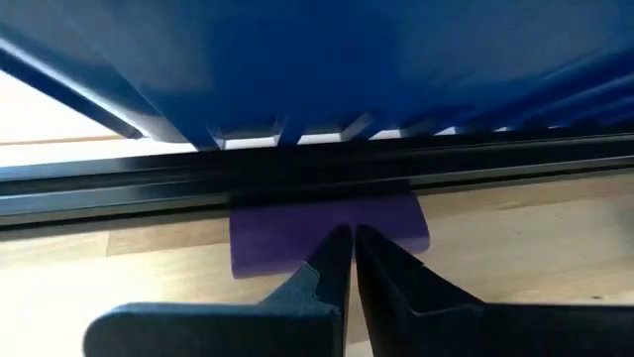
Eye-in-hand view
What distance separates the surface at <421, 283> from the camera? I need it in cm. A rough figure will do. I'd estimate 6 cm.
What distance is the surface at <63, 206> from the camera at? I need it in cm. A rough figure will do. About 13 cm.
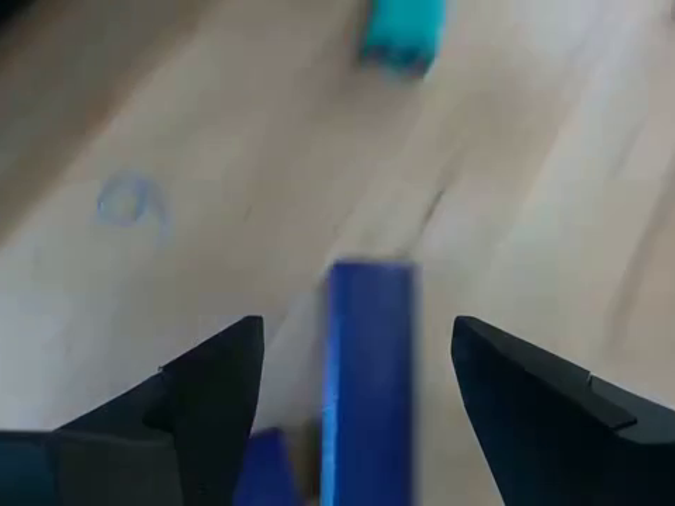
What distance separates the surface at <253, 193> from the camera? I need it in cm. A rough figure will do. I'd estimate 16 cm.
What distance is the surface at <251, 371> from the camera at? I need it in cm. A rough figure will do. About 8 cm.
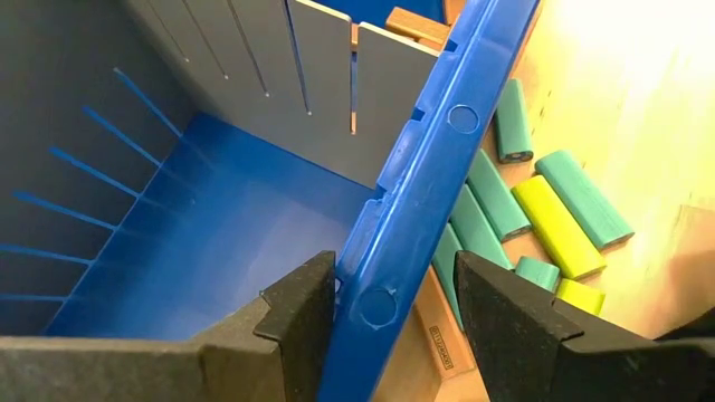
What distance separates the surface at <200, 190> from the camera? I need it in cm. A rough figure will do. I'd estimate 29 cm.
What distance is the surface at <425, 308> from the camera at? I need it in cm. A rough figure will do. About 25 cm.
